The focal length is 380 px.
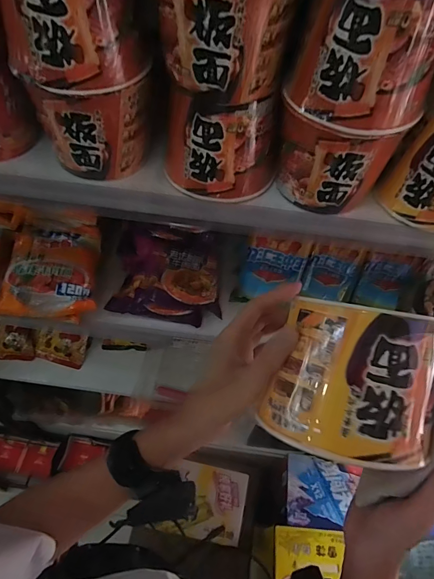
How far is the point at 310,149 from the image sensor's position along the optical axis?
0.44 m

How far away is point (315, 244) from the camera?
0.73 m

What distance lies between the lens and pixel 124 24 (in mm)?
403

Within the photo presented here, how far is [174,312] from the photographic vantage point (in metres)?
0.71

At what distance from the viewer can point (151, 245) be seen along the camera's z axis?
2.485 feet

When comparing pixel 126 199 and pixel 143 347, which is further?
pixel 143 347

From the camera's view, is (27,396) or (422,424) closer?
(422,424)

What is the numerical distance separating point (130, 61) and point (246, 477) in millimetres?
1035

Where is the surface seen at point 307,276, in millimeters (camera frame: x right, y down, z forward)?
(174, -17, 756)

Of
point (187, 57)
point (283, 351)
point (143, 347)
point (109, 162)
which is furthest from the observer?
point (143, 347)

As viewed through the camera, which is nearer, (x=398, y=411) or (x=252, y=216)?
(x=398, y=411)

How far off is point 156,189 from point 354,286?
439 millimetres

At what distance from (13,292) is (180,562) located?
2.474ft

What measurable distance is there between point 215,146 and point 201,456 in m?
1.03

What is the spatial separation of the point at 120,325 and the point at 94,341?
337 millimetres

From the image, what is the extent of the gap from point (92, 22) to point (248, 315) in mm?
294

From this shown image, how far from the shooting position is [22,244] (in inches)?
28.37

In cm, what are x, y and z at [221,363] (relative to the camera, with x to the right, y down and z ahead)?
(0.4, 6.8, 33.3)

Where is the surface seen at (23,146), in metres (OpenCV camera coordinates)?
(-0.249, -0.175, 0.527)

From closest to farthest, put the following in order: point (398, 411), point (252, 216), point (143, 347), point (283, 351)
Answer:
point (398, 411) → point (283, 351) → point (252, 216) → point (143, 347)

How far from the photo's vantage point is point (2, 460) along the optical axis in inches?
51.10

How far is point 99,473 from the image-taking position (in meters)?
0.35

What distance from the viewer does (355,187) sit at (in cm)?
46.5
